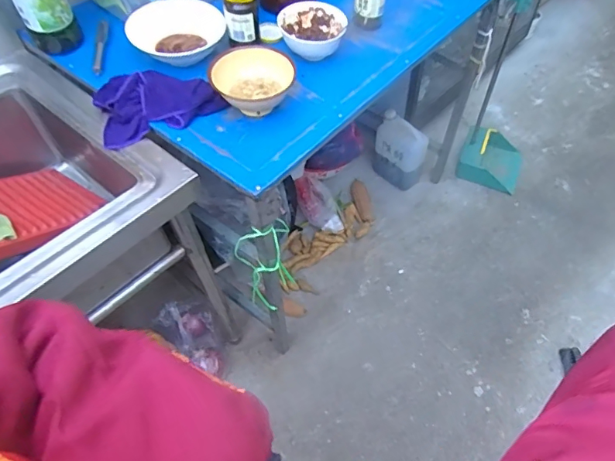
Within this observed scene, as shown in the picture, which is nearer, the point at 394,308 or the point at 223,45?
the point at 223,45

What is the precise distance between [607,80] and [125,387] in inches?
103.45

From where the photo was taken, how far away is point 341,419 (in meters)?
1.22

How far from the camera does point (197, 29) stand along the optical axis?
102.9 centimetres

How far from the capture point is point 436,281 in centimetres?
155.3

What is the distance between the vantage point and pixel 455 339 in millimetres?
1402

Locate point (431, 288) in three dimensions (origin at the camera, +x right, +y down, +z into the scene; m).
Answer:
(0.435, 0.204, 1.540)

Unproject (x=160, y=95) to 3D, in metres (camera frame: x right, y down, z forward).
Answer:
(-0.270, -0.249, 0.914)

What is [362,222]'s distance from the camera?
1677mm

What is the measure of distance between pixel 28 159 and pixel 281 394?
0.87 meters

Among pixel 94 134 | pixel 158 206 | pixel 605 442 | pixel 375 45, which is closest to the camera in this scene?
pixel 605 442

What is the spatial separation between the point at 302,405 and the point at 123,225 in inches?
30.19

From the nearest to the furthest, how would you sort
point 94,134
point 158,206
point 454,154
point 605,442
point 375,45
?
point 605,442, point 158,206, point 94,134, point 375,45, point 454,154

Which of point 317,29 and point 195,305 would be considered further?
point 195,305

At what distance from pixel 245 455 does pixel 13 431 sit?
0.12 m

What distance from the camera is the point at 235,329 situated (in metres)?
1.43

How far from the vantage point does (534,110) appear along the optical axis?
207.0cm

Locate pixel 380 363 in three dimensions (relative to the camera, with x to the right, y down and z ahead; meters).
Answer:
(0.230, 0.419, 1.367)

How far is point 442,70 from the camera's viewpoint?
190.7cm

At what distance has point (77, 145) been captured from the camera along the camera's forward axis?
3.724 ft

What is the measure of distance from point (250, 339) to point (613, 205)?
1.49 meters

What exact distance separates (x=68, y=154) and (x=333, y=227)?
82.2 cm
